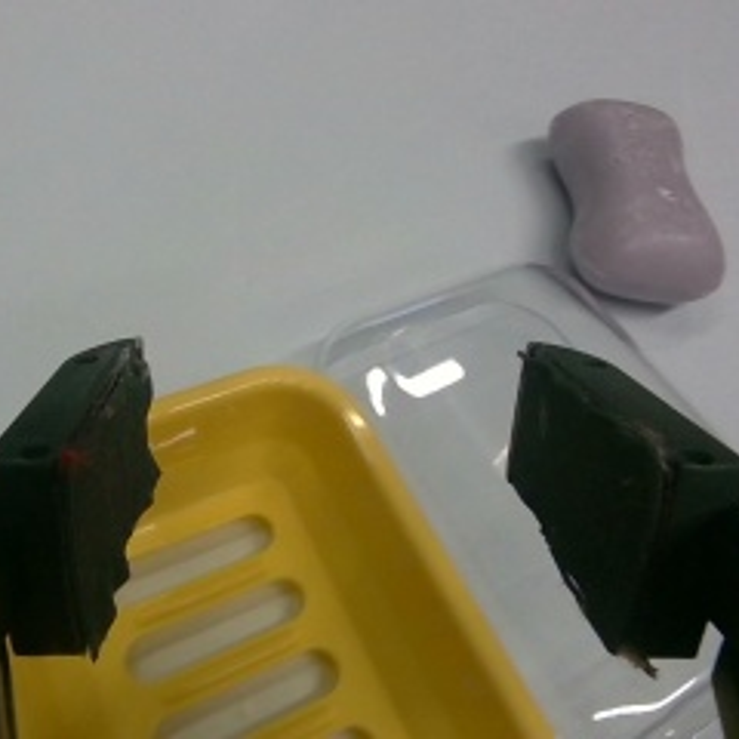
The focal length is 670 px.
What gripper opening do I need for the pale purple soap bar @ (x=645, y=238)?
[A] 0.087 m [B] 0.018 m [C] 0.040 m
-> C
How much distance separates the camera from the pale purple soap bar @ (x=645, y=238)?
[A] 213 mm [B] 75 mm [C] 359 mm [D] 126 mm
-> A
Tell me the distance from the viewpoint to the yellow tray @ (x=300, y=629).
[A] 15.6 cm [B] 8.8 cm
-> A
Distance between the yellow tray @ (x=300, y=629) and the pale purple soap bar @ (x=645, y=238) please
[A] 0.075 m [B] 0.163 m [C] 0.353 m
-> B
